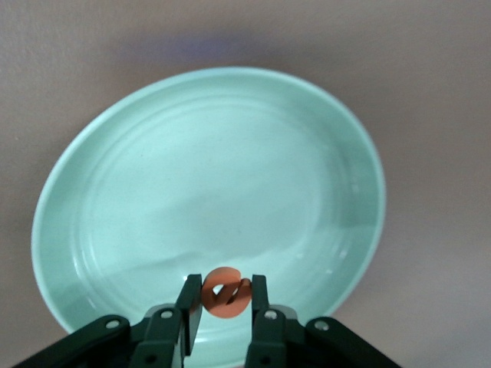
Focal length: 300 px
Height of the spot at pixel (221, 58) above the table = 0 mm.
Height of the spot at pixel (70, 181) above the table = 21 mm.
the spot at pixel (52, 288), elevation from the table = 26 mm.
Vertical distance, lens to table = 164 mm.
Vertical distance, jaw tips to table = 41 mm.
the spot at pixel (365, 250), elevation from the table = 25 mm.
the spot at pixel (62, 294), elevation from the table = 24 mm.
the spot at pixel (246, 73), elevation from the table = 28 mm.
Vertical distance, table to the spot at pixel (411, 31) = 0 mm.
